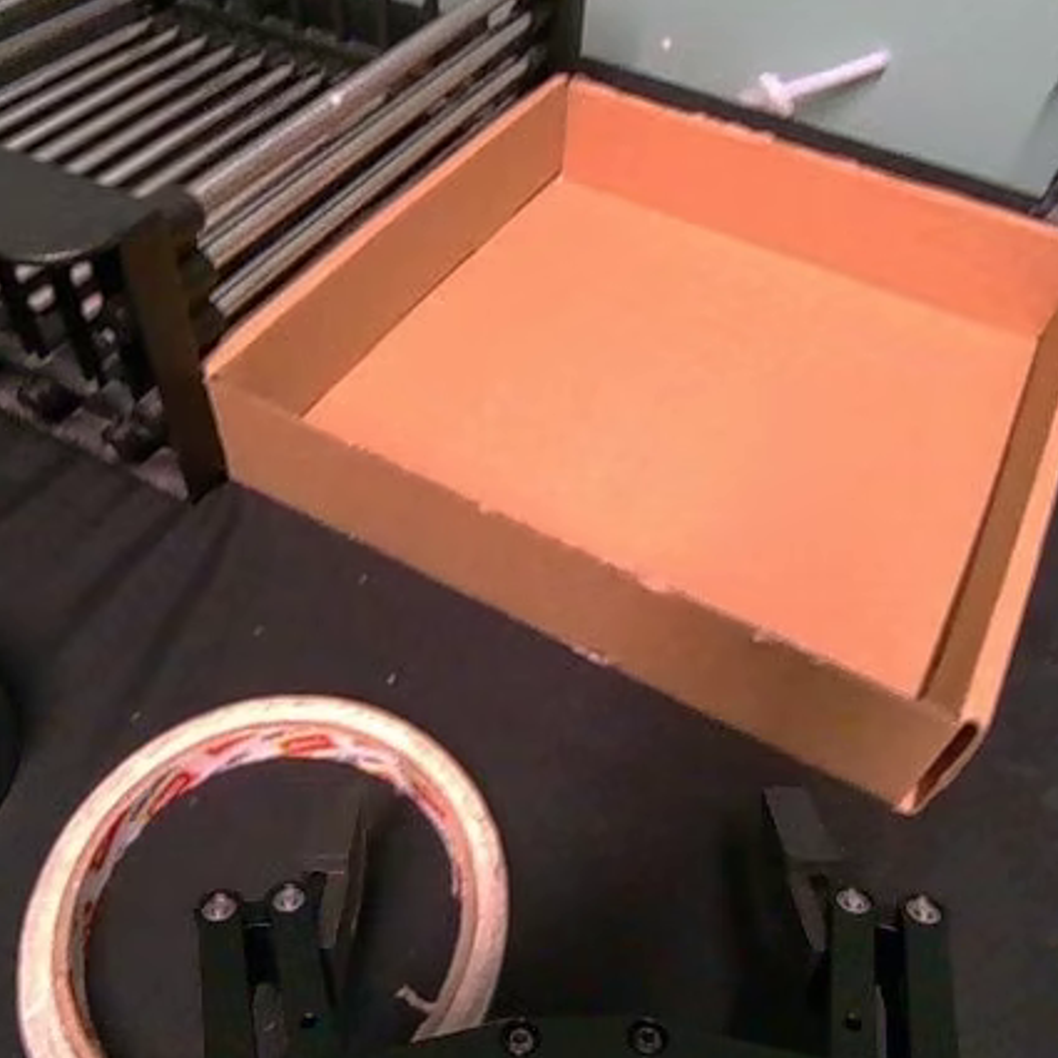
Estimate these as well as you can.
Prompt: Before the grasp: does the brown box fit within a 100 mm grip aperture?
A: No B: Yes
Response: A

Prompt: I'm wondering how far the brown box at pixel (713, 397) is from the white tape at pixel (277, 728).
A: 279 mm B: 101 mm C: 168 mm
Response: C

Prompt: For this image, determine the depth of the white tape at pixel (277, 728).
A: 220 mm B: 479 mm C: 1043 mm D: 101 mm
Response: A

